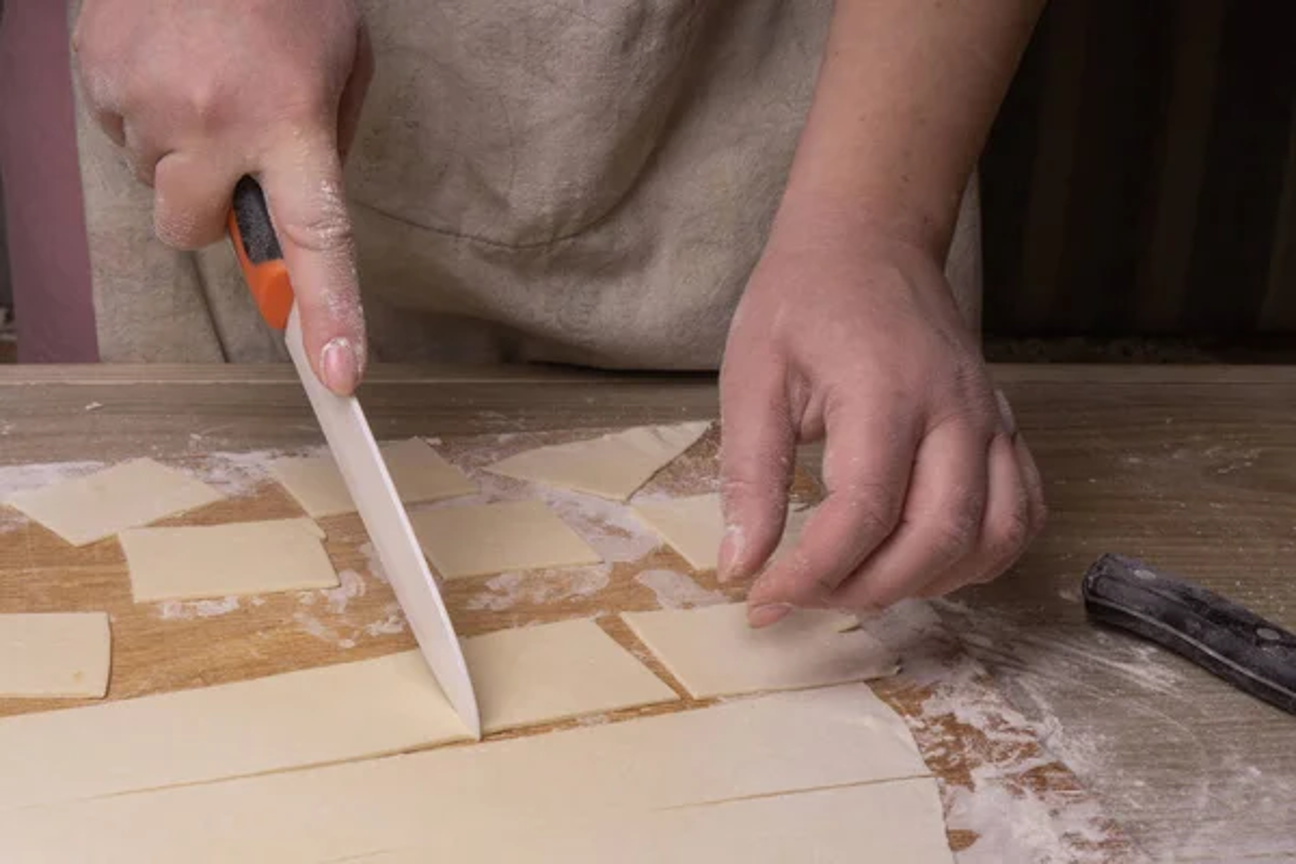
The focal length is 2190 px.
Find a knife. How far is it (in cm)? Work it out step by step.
Position in the image: (355, 454)
Opposite edges: (234, 191), (480, 735)
Size in pixels = √((480 - 234)² + (735 - 191)²) = 597 px
Actual size ≈ 19.3 cm
Distance = focal length × actual size / size in pixels = 2190 × 19.3 / 597 = 70.8 cm
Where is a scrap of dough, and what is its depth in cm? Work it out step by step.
Position in the image: (761, 651)
Opposite edges: (631, 629), (897, 659)
Size in pixels = √((897 - 631)² + (659 - 629)²) = 268 px
Actual size ≈ 9.1 cm
Distance = focal length × actual size / size in pixels = 2190 × 9.1 / 268 = 74.4 cm
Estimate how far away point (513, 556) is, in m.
0.805
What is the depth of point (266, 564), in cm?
78.1
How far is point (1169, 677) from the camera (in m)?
0.748
